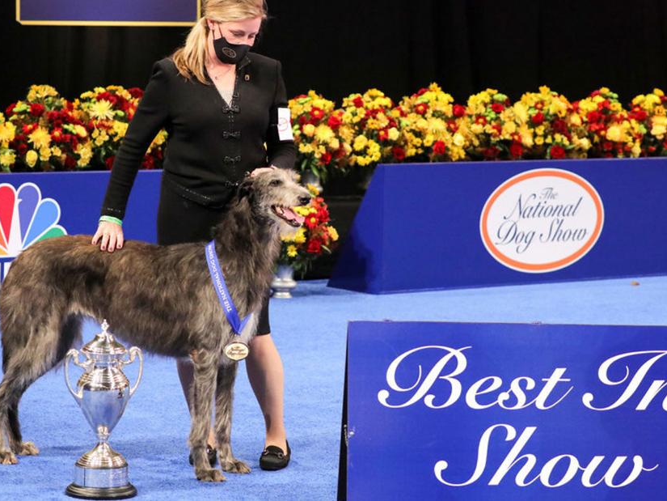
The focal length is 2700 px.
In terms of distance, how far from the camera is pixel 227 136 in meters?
8.64

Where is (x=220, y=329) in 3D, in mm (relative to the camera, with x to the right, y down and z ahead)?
(-355, 246, 8460)

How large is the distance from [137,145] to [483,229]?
8.09 m

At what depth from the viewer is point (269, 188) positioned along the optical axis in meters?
8.34

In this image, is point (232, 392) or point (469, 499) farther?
point (232, 392)

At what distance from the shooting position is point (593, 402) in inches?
294

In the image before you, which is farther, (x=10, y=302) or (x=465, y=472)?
(x=10, y=302)

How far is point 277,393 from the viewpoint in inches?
358

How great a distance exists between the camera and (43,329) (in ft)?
29.0

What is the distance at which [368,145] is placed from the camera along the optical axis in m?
16.5

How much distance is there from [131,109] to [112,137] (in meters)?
0.33

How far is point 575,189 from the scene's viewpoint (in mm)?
17165

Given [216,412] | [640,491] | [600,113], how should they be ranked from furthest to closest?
[600,113] > [216,412] > [640,491]

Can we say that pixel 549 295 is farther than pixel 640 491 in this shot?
Yes

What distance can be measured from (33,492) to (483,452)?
1.53 metres

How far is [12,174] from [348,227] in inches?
133

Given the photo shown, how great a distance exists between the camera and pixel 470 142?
1720 centimetres

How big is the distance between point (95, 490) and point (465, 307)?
7.48 metres

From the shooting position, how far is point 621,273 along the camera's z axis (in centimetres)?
1788

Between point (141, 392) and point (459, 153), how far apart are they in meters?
6.09

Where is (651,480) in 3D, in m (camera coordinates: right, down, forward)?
(0.87, 0.63, 7.41)

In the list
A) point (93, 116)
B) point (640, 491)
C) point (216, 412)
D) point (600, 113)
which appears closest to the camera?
point (640, 491)

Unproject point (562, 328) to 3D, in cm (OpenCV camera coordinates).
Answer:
(63, 21, 746)
